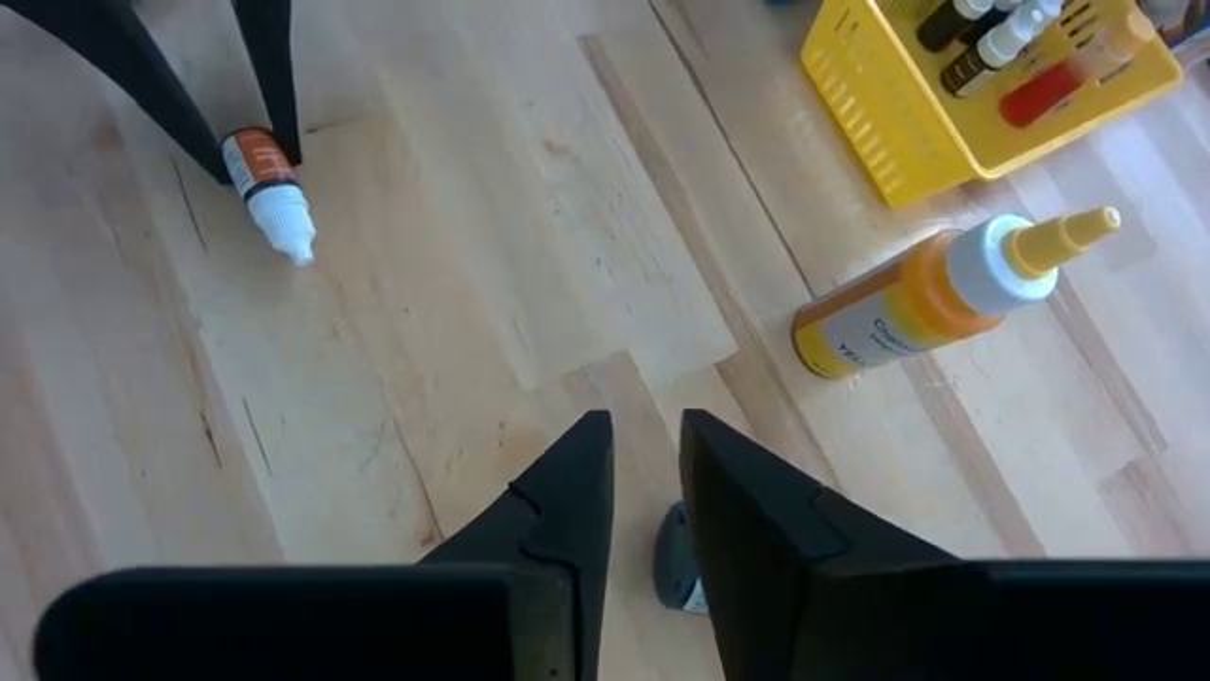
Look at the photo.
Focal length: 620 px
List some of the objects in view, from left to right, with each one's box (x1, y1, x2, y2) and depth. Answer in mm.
1. black round object: [652, 501, 703, 611]; 197 mm
2. orange glue bottle: [792, 206, 1121, 378]; 183 mm
3. yellow plastic basket: [802, 0, 1182, 206]; 252 mm

